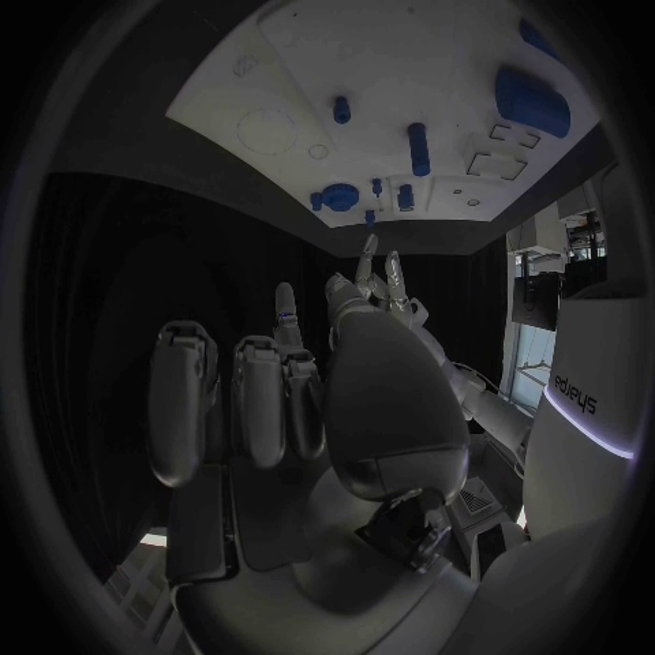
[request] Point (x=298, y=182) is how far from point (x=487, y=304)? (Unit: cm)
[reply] 149.8
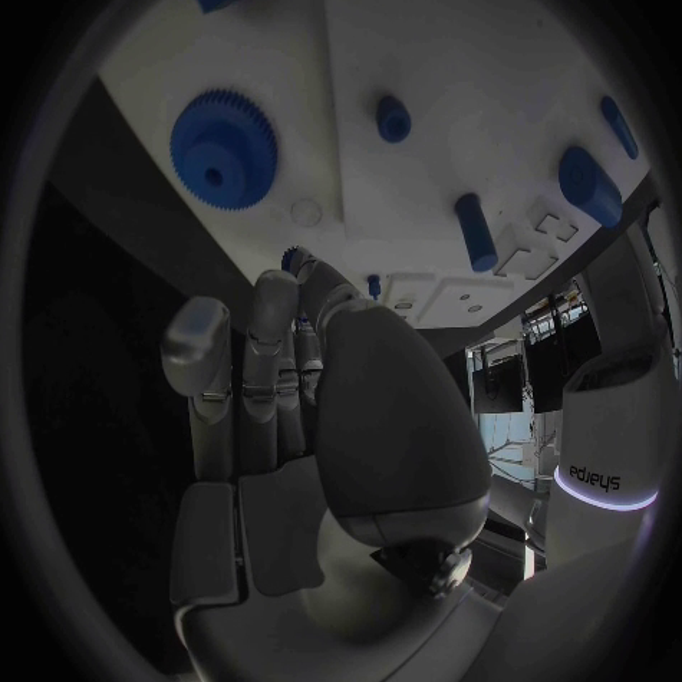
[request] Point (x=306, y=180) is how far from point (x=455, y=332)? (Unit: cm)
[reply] 40.2
